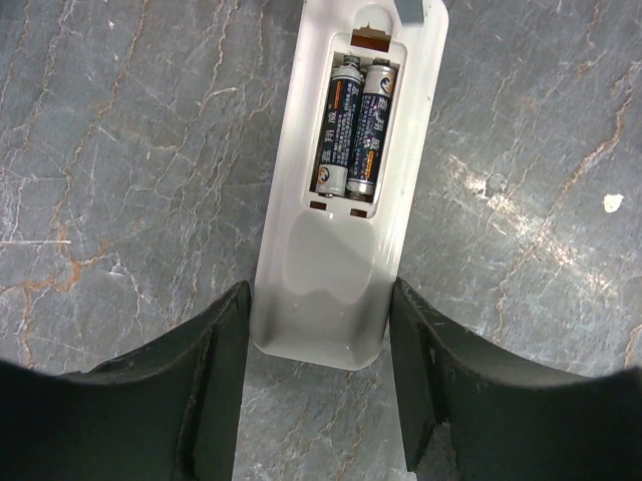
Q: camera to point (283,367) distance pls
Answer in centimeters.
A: Close to 16.0 centimeters.
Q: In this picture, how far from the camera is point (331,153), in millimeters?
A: Estimated at 129 millimeters.
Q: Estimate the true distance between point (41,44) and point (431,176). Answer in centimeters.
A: About 16.7 centimeters, straight-line.
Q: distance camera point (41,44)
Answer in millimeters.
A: It's roughly 160 millimeters from the lens.
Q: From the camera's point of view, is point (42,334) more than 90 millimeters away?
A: Yes
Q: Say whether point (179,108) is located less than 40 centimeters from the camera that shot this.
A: Yes
